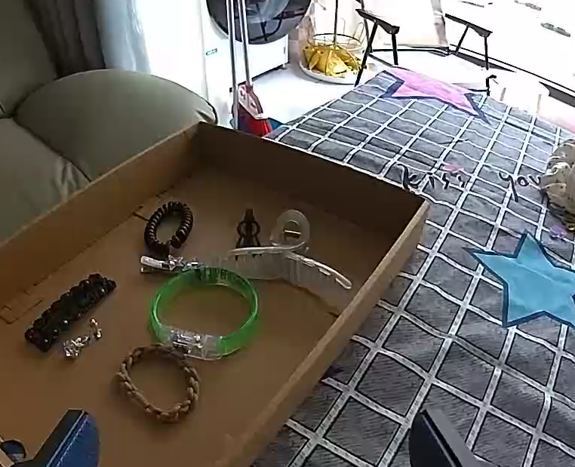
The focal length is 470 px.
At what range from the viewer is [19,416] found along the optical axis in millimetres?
249

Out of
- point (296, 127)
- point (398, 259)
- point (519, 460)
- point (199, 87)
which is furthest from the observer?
point (199, 87)

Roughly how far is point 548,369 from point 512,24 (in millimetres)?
2177

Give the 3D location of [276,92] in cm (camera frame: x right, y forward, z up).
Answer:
(-4.1, 199.5, 62.7)

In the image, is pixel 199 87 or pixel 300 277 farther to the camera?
pixel 199 87

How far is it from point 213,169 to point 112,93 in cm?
39.6

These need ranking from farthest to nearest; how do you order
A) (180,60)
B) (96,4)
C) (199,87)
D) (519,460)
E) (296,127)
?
1. (199,87)
2. (180,60)
3. (96,4)
4. (296,127)
5. (519,460)

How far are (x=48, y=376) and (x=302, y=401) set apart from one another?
0.174 m

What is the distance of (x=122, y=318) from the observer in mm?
319

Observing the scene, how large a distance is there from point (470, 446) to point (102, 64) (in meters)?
1.063

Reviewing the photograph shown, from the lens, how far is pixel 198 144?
1.511ft

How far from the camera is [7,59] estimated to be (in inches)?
35.66

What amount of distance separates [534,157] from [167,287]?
1.577 ft

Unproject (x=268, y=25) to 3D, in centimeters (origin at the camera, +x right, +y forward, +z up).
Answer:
(-6.9, 188.4, 91.2)

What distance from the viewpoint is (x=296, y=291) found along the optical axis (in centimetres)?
34.4

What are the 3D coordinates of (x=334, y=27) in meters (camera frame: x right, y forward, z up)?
(0.244, 2.143, 1.027)

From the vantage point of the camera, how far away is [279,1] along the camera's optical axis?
1.822 meters

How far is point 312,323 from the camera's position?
1.050 feet

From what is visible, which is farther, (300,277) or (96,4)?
(96,4)

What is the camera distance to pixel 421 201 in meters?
0.357

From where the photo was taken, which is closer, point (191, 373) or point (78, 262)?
point (191, 373)

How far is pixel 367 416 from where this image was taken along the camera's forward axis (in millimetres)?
268

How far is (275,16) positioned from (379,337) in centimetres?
185.9
